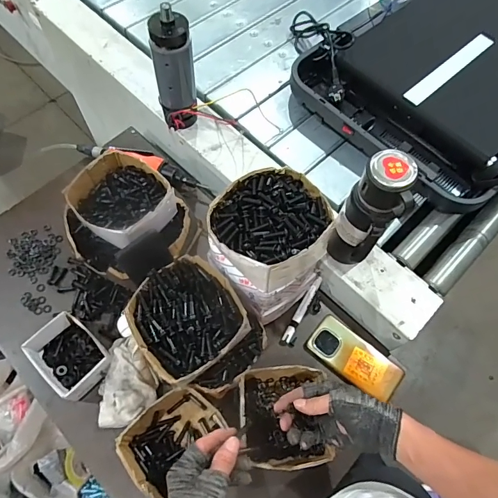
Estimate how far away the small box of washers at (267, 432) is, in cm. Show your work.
Edges: (286, 365), (286, 471)
True size across the view ≈ 16.7 cm
Size in pixels = 471 - 365 = 106 px
Focal length ≈ 380 px
Distance = focal length * true size / size in pixels = 380 * 16.7 / 106 = 59.9 cm
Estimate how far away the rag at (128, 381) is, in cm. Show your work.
Edges: (130, 336), (127, 426)
True size across the view ≈ 14.9 cm
Size in pixels = sqrt((130 - 127)^2 + (426 - 336)^2) = 90 px
Distance = focal length * true size / size in pixels = 380 * 14.9 / 90 = 62.9 cm
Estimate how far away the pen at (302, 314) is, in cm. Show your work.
Edges: (318, 276), (284, 345)
True size across the view ≈ 14.3 cm
Size in pixels = sqrt((318 - 284)^2 + (345 - 276)^2) = 77 px
Distance = focal length * true size / size in pixels = 380 * 14.3 / 77 = 70.6 cm
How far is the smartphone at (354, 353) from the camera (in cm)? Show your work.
Edges: (314, 330), (394, 392)
True size across the view ≈ 17.9 cm
Size in pixels = sqrt((394 - 314)^2 + (392 - 330)^2) = 101 px
Distance = focal length * true size / size in pixels = 380 * 17.9 / 101 = 67.3 cm
